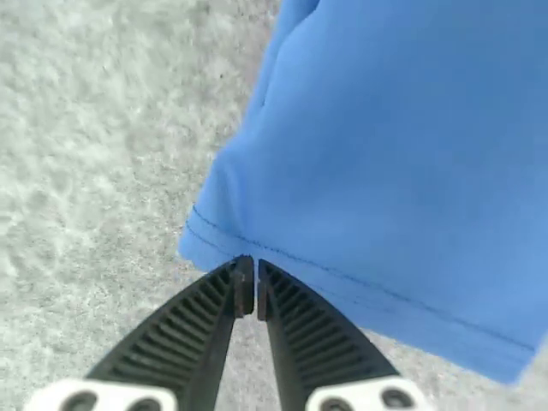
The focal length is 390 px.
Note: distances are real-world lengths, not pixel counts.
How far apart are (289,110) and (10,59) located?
0.389ft

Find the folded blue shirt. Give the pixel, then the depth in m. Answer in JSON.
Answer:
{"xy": [385, 154], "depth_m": 0.140}

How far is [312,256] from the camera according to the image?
15.5 cm

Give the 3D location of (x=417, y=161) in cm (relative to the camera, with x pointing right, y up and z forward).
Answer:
(4.9, 1.6, 14.1)

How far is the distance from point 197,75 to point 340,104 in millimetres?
65

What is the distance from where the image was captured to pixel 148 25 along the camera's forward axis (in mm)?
152

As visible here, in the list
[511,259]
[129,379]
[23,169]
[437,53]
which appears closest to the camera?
[129,379]

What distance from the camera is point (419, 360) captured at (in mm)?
220

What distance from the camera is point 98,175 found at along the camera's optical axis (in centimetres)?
17.4

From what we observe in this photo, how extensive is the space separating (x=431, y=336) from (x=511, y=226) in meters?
0.055

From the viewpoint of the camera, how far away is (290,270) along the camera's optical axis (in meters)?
0.156

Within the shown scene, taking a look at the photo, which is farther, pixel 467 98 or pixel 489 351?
pixel 489 351

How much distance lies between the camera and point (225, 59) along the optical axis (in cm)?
15.8

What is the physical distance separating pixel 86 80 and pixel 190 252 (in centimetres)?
8.4

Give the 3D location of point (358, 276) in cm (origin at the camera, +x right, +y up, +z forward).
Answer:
(3.1, -2.9, 15.7)

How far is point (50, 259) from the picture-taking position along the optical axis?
0.619 ft

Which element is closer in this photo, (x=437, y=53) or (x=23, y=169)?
(x=437, y=53)

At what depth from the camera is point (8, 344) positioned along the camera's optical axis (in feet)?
0.676
